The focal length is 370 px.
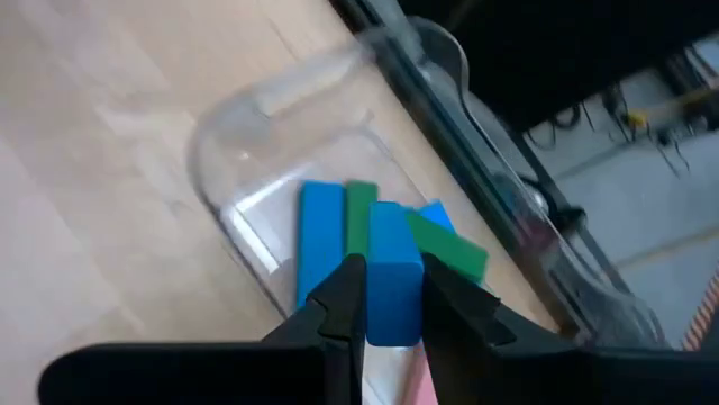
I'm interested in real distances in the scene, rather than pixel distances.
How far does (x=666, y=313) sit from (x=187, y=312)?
6.858 ft

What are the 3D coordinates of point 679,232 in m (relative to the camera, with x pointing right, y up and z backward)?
(1.627, -0.144, -1.853)

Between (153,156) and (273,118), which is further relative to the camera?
(273,118)

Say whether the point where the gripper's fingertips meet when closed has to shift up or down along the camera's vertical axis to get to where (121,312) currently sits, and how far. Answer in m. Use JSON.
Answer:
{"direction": "down", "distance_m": 0.042}

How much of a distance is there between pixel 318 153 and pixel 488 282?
175mm

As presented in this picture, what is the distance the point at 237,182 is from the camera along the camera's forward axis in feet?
0.811

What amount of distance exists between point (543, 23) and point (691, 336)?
158.0 centimetres

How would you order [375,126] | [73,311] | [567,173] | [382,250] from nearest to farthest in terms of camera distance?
[382,250] < [73,311] < [375,126] < [567,173]

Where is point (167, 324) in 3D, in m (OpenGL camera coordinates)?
(-0.113, -0.070, -0.210)

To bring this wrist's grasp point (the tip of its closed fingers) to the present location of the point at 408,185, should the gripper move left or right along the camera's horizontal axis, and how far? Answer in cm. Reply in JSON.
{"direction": "right", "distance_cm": 2.7}

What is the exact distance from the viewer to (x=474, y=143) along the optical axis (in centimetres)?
31.1

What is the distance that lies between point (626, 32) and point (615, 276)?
3.376 feet

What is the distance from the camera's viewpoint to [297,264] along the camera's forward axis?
247 millimetres

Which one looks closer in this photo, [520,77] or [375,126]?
[375,126]

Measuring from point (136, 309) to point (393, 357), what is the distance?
6.54 inches

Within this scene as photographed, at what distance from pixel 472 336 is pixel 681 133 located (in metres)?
2.755

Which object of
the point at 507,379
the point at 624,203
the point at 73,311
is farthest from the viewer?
the point at 624,203

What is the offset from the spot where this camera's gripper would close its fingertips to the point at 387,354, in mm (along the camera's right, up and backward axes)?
(6, -87, -146)

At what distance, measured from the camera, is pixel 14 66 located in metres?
0.215

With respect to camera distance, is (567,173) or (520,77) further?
(567,173)

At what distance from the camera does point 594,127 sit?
1.811 m

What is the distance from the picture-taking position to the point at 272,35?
11.32 inches

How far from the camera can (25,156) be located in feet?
0.674

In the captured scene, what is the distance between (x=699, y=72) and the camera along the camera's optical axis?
2.068 metres

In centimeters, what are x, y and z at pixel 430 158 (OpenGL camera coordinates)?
(5.9, 4.0, -31.6)

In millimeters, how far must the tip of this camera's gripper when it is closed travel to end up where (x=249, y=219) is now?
160

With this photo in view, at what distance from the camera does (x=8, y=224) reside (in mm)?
195
